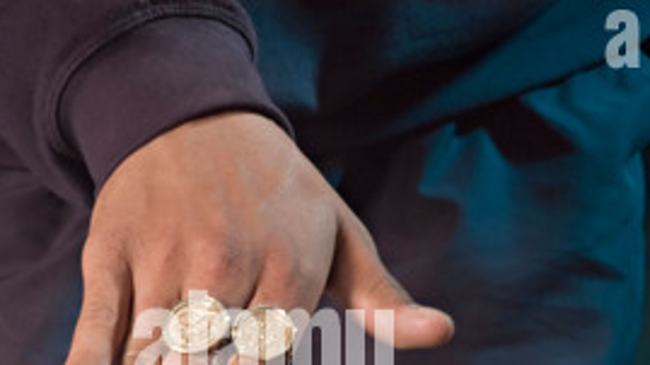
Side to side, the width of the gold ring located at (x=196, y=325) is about 2.4 cm.
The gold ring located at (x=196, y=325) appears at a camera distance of 94.3 cm.
